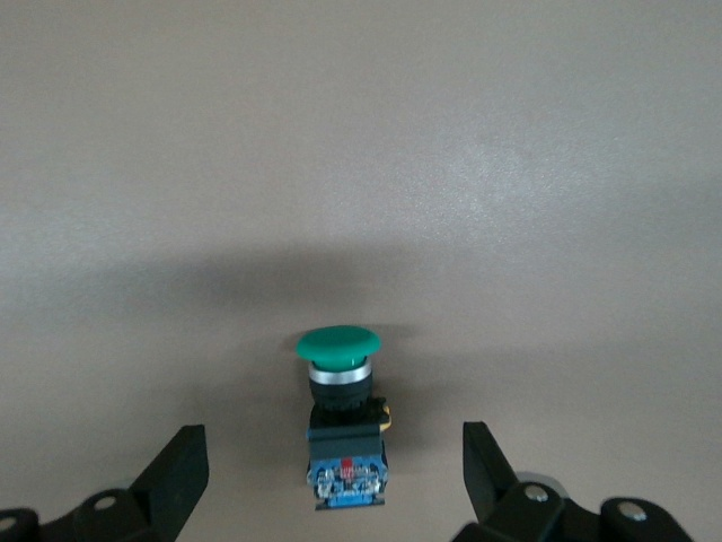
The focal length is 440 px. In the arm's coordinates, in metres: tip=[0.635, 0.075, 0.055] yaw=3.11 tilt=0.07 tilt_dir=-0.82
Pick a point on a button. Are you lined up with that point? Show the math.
Button: pixel (341, 419)
Spot straight below the gripper: (342, 399)
Offset right in the image ~ -0.001 m
Offset up in the image ~ -0.010 m
Image right, in the arm's axes = (cos(yaw), sin(yaw)) = (cos(3.11), sin(3.11)) = (-1.000, 0.032)
Image up, in the arm's axes = (-sin(yaw), cos(yaw)) = (-0.032, -1.000)
Move = offset right * image right + offset up * image up = -0.001 * (-1.000, 0.032) + (-0.010) * (-0.032, -1.000) = (0.001, 0.010) m
Goal = tip + move = (0.635, 0.075) + (0.001, 0.010) = (0.636, 0.085) m
Length of the move = sqrt(0.001**2 + 0.010**2) = 0.010 m
Lined up (within 0.02 m)? 0.010 < 0.02, so yes
